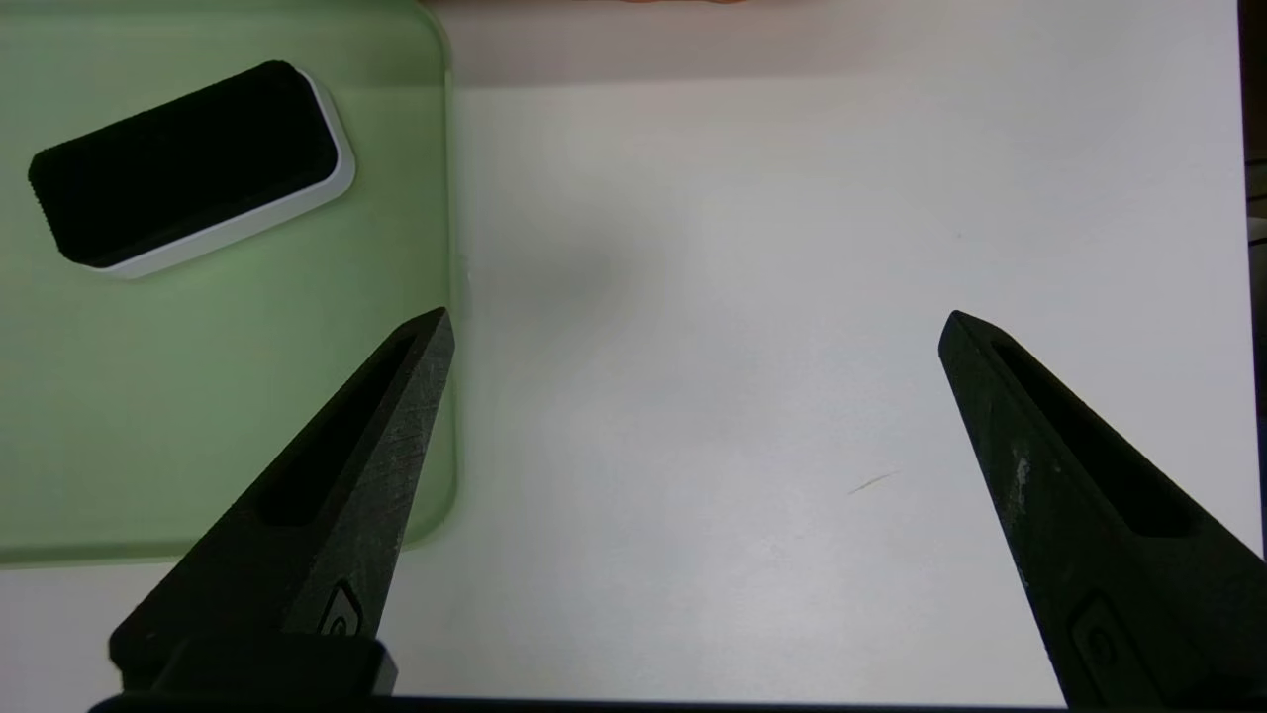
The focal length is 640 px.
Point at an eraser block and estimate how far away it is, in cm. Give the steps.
Location: (188, 162)
Endpoints: (52, 231), (338, 118)
Apparent size = sqrt((338 - 52)^2 + (231 - 118)^2) = 308 px
Actual size ≈ 13.3 cm
Depth = focal length * actual size / apparent size = 640 * 13.3 / 308 = 27.6 cm
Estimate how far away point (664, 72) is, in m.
0.32
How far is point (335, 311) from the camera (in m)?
0.31
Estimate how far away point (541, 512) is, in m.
0.31
